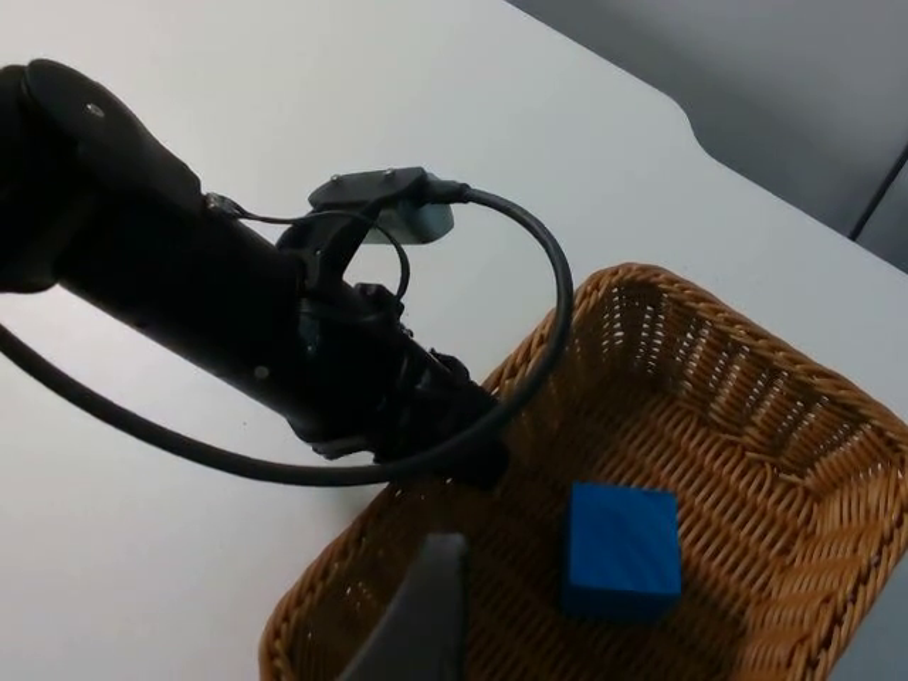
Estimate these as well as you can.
- For my lab report, what is the width of the blue cube?
A. 2.0 inches B. 3.3 inches
- A
